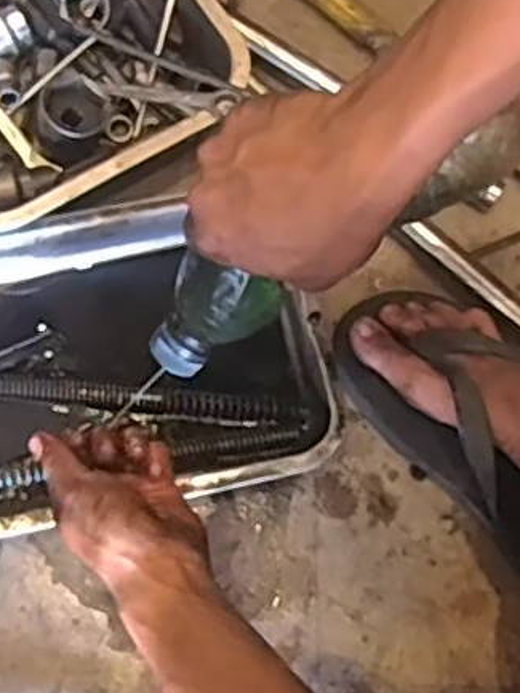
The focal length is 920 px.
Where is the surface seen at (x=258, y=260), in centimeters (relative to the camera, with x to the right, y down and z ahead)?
(-0.1, -3.9, 41.1)

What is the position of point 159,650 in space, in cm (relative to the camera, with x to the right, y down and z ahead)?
(-5.1, 15.3, 46.5)

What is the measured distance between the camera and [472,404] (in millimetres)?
609

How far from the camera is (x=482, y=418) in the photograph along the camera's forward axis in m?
0.608

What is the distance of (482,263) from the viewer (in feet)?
2.342

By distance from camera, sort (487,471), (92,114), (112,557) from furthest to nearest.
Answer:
(92,114) > (487,471) > (112,557)

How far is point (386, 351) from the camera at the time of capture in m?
0.654

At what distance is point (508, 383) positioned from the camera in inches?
23.90

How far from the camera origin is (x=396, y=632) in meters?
0.641

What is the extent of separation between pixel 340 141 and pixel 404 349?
309mm

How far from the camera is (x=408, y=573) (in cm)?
65.2

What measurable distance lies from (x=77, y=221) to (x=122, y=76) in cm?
15.3

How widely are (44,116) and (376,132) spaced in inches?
14.34

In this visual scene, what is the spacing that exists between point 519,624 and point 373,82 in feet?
1.434

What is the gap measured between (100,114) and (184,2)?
4.55 inches

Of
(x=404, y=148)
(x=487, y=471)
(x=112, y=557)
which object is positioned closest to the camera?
(x=404, y=148)

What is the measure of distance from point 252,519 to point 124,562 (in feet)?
0.547

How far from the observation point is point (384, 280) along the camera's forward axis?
2.330ft

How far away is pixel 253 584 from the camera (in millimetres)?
636

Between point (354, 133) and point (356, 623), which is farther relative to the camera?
point (356, 623)

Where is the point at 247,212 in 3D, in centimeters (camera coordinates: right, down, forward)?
(-0.6, -5.8, 39.8)

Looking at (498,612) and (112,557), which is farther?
(498,612)
